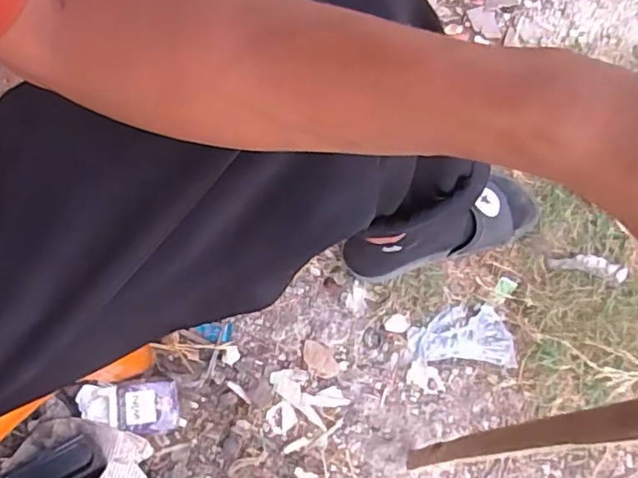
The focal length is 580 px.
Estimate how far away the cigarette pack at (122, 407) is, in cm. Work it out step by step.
Endpoints: (77, 411), (179, 406)
Physical size ~ 11.4 cm
Apparent size = sqrt((179 - 77)**2 + (411 - 406)**2) = 102 px
Depth = focal length * physical size / apparent size = 580 * 11.4 / 102 = 64.8 cm
